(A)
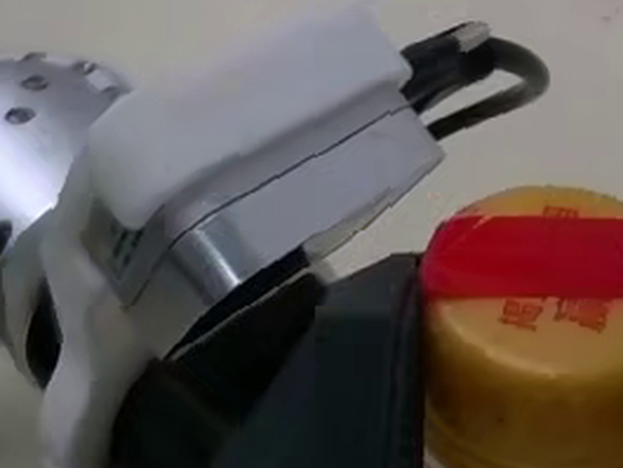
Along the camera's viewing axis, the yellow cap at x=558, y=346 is 8 cm out.
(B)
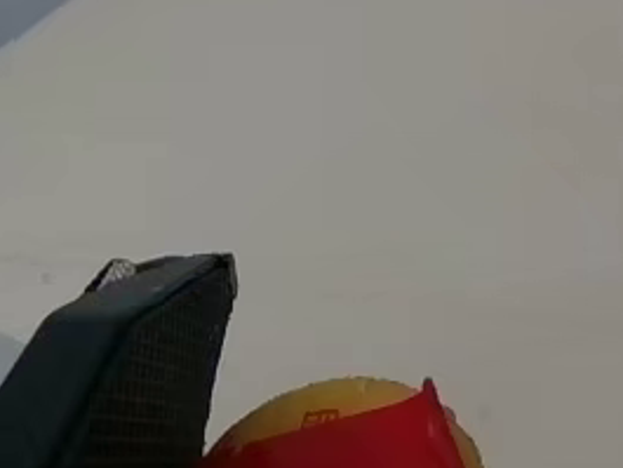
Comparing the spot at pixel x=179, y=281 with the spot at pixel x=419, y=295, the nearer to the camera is the spot at pixel x=179, y=281.
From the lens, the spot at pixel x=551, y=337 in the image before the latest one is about 8 cm away.
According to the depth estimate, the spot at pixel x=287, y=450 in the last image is 9 cm from the camera.
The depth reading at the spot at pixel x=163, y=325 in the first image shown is 13 cm.
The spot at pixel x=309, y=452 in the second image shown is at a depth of 9 cm.
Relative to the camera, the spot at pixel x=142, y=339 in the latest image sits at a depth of 8 cm.
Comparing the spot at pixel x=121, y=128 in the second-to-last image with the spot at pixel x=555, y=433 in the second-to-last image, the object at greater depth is the spot at pixel x=121, y=128 in the second-to-last image.
